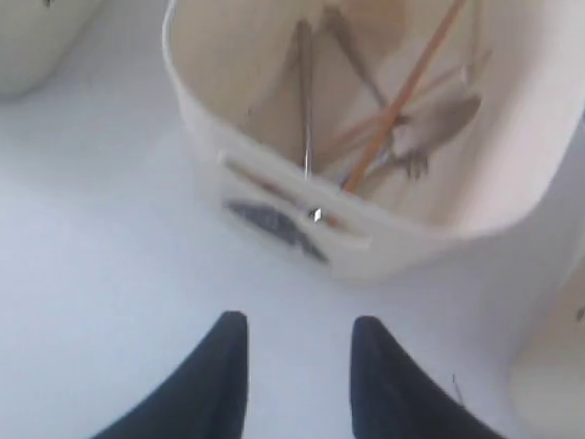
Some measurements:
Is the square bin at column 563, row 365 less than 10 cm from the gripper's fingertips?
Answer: no
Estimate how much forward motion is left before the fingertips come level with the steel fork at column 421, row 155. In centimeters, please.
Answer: 26.7 cm
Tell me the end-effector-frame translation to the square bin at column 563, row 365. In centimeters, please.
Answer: right 14.4 cm, then down 10.3 cm, then forward 14.3 cm
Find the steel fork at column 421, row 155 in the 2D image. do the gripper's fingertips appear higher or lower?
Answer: lower
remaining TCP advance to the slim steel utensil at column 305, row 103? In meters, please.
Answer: 0.279 m
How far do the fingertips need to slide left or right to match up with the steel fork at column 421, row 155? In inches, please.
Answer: right 3.3 in
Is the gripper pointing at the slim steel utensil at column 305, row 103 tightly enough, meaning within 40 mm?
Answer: yes
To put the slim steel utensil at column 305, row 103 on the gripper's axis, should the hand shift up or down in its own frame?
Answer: up
